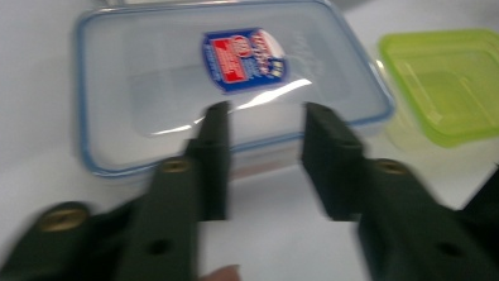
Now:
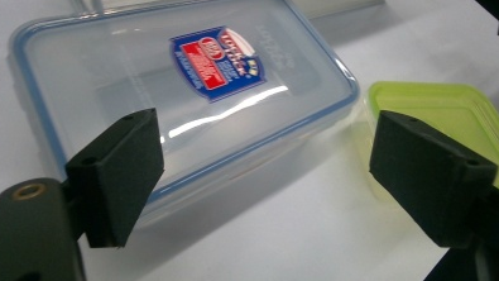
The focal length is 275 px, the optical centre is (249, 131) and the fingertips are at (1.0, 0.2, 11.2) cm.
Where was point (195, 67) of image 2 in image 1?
[219, 61]
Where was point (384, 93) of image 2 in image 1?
[395, 45]
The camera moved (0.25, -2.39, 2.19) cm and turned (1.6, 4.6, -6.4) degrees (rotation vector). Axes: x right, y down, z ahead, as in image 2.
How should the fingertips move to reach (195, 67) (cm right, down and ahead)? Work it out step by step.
Same point in image 1: (219, 61)
Lens distortion: small
Without the rotation = (219, 61) rotated by (-1.6, -4.6, 6.4) degrees = (204, 64)
Disparity in x = 204 - 195 = 9 px, too small to triangulate
Estimated depth ≈ 16.3 cm
Right of the camera = (x - centre x) * depth / focal length = (195 - 249) * 16.3 / 275 = -3.2 cm
Down from the camera = (y - centre y) * depth / focal length = (67 - 131) * 16.3 / 275 = -3.8 cm
Offset = (right, down, depth) - fingertips = (-3.2, -3.8, 16.3) - (1.0, 0.2, 11.2) = (-4.2, -4.0, 5.1) cm
Between the fingers? no
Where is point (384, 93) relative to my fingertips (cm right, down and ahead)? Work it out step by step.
Same point in image 1: (395, 45)
Lens distortion: small
Without the rotation = (395, 45) rotated by (-1.6, -4.6, 6.4) degrees = (375, 71)
Disparity in y = 71 - 93 = -22 px
Pixels from centre = 71 - 131 = -60 px
Depth = (focal length * move down - pixels from centre * move ahead) / disparity = (275 * (-2.39) - (-60) * 2.19) / (-22) = (-657.25 - (-131.4)) / (-22) = -525.85 / (-22) = 23.9 cm
Right of the camera ≈ 11.9 cm
Down from the camera ≈ -3.4 cm
Offset = (right, down, depth) - fingertips = (11.9, -3.4, 23.9) - (1.0, 0.2, 11.2) = (10.9, -3.6, 12.7) cm
Between the fingers? no
